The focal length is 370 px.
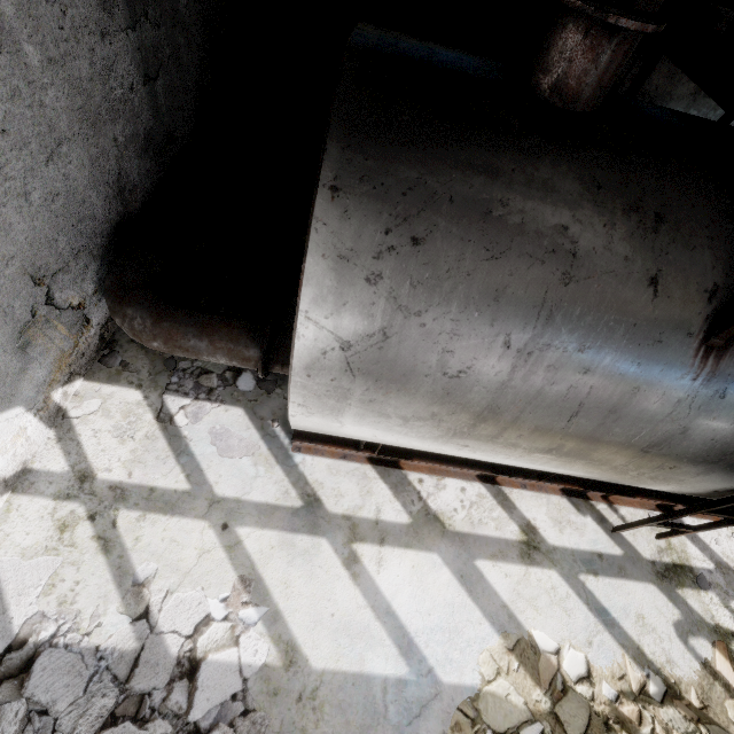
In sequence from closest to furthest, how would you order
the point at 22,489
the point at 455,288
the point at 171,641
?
1. the point at 455,288
2. the point at 171,641
3. the point at 22,489

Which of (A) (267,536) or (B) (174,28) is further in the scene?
(B) (174,28)

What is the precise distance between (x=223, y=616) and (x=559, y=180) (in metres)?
4.59

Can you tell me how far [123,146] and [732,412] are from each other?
6681 mm

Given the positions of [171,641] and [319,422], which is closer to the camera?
[319,422]

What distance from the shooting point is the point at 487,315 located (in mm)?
2287

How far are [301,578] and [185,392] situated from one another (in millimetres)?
2668

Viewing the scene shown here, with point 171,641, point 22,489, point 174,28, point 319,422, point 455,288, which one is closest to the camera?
point 455,288

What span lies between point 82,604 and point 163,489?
116 centimetres

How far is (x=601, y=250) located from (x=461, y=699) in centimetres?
419

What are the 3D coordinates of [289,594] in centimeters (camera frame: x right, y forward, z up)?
(-80, 378, -234)

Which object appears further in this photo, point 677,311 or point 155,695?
point 155,695

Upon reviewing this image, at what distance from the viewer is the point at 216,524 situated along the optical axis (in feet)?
13.1

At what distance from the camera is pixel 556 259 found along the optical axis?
2.22 m

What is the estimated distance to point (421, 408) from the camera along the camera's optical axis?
107 inches

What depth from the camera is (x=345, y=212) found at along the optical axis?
2098mm

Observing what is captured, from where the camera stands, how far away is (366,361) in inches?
96.2

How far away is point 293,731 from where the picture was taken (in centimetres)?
323

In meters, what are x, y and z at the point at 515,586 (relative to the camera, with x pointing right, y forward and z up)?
(1.71, 4.22, -2.52)

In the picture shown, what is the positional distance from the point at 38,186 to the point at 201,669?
473 centimetres

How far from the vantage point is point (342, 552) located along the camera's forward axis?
13.4 feet

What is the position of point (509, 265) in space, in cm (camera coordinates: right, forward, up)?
(86, 220, 61)

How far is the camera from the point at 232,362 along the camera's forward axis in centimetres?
409
